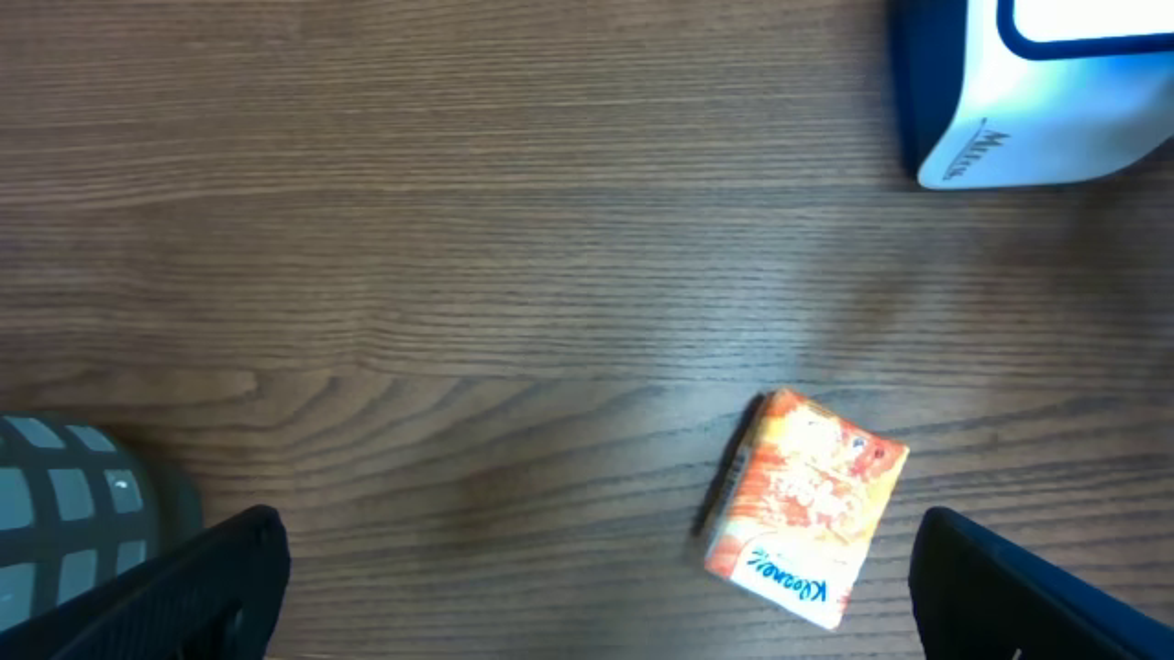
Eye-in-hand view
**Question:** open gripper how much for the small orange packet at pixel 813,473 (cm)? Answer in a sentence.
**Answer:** The small orange packet at pixel 813,473 measures 5.6 cm across.

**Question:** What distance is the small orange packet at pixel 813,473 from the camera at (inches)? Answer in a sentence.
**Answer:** From the viewpoint of this photo, the small orange packet at pixel 813,473 is 8.7 in away.

